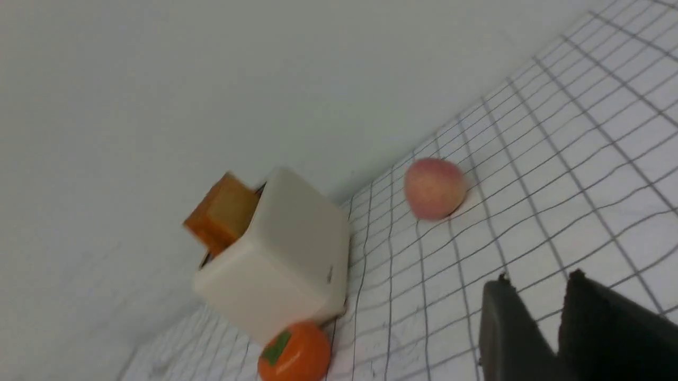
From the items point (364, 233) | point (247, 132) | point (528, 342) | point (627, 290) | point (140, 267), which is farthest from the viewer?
point (140, 267)

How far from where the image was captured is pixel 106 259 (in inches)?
40.95

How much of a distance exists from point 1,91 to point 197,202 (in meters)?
0.38

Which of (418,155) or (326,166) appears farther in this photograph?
(326,166)

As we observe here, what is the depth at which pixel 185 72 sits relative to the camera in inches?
31.34

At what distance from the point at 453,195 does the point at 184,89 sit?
1.657ft

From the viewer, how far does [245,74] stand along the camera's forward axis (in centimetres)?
78.8

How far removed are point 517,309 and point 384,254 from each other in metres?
0.55

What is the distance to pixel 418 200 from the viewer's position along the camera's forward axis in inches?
22.42

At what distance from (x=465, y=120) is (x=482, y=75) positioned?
76mm

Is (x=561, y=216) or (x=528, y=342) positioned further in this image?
(x=561, y=216)

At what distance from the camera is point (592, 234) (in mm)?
409

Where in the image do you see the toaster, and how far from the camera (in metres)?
(280, 254), 0.544 metres

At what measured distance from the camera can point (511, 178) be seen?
1.804 ft

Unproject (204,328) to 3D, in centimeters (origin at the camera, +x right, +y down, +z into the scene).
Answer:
(-28.8, 25.8, 96.3)

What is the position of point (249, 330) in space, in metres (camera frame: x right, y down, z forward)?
(-0.124, 0.163, 0.596)

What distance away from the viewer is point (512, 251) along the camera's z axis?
466 mm

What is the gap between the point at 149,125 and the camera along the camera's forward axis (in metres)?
0.86
